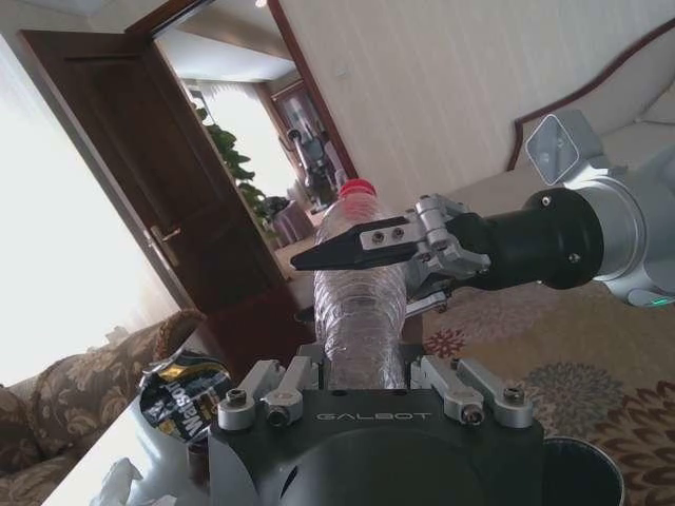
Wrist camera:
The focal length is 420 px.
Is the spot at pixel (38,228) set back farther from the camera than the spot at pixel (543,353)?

Yes

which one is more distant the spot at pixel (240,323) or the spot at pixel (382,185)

The spot at pixel (382,185) is further.

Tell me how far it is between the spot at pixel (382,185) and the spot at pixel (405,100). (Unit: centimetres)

49 cm

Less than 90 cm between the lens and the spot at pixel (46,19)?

No

